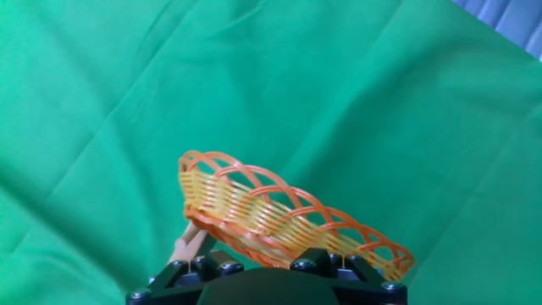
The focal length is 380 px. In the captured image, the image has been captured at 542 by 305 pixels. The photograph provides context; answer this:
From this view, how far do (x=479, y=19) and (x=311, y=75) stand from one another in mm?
196

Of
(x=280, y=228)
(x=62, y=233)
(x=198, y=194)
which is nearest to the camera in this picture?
(x=280, y=228)

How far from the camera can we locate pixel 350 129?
16.47 inches

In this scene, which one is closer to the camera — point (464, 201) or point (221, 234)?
point (221, 234)

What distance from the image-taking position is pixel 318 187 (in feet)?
1.374

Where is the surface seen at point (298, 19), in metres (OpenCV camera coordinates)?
(0.027, -0.141, 0.417)

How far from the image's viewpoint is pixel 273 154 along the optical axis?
0.417m

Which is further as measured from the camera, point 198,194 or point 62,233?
point 62,233

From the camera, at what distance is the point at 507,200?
423 millimetres

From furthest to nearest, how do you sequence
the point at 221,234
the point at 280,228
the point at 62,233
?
the point at 62,233
the point at 221,234
the point at 280,228

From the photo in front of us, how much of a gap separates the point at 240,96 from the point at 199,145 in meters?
0.070

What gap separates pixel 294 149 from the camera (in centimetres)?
41.8

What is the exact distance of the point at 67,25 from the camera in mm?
412

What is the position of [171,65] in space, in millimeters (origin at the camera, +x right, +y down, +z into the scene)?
(-110, -90, 415)

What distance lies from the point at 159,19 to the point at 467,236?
0.410 metres

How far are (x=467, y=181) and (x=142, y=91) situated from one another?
0.367 meters

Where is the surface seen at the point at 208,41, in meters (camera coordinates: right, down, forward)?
(-0.070, -0.116, 0.415)

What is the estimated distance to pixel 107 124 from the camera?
41.3cm

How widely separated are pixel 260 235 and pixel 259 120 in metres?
0.163

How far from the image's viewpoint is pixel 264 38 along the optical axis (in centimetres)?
41.7

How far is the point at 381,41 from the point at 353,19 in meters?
0.039

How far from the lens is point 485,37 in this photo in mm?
421

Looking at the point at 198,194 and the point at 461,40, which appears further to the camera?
the point at 461,40
